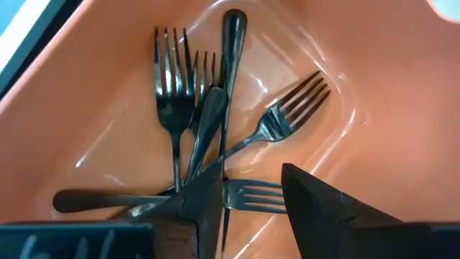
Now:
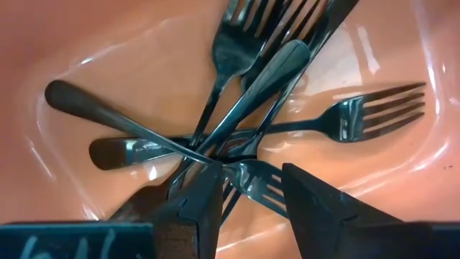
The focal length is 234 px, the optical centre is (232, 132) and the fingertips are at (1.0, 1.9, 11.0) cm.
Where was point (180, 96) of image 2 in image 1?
[152, 161]
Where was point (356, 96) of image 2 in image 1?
[274, 104]
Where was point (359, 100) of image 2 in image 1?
[275, 107]
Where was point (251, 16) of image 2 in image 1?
[175, 87]
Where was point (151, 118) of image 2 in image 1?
[141, 187]
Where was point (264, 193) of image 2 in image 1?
[245, 202]
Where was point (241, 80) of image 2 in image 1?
[190, 130]
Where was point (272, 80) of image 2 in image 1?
[210, 121]
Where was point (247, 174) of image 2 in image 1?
[225, 194]
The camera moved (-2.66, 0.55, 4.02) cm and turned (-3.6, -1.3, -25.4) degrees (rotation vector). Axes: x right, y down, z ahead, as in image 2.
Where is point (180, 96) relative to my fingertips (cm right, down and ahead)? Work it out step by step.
Same point in image 1: (152, 161)
Lens distortion: small
With the camera's turn undone = (152, 161) rotated by (3.6, 1.3, 25.4) degrees = (156, 111)
Disparity in x = 156 − 180 = -24 px
Pixels from centre = 156 − 232 = -76 px
Depth = (focal length × move right − pixels from centre × move ahead) / disparity = (234 × (-2.66) − (-76) × 4.02) / (-24) = (-622.44 − (-305.52)) / (-24) = -316.92 / (-24) = 13.2 cm
Right of the camera = (x − centre x) × depth / focal length = (180 − 232) × 13.2 / 234 = -2.9 cm
Down from the camera = (y − centre y) × depth / focal length = (96 − 132) × 13.2 / 234 = -2.0 cm
Offset = (right, down, depth) − fingertips = (-2.9, -2.0, 13.2) − (1.0, 1.9, 11.0) = (-3.9, -3.9, 2.2) cm
Between the fingers? no
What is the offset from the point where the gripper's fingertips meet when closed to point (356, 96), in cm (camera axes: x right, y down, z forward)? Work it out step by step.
Same point in image 1: (274, 104)
Lens distortion: small
With the camera's turn undone = (274, 104) rotated by (3.6, 1.3, 25.4) degrees = (291, 111)
Disparity in x = 291 − 356 = -65 px
Pixels from centre = 291 − 232 = 59 px
Depth = (focal length × move right − pixels from centre × move ahead) / disparity = (234 × (-2.66) − 59 × 4.02) / (-65) = (-622.44 − 237.18) / (-65) = -859.62 / (-65) = 13.2 cm
Right of the camera = (x − centre x) × depth / focal length = (356 − 232) × 13.2 / 234 = 7.0 cm
Down from the camera = (y − centre y) × depth / focal length = (96 − 132) × 13.2 / 234 = -2.0 cm
Offset = (right, down, depth) − fingertips = (7.0, -2.0, 13.2) − (1.0, 1.9, 11.0) = (6.0, -3.9, 2.2) cm
Between the fingers? no
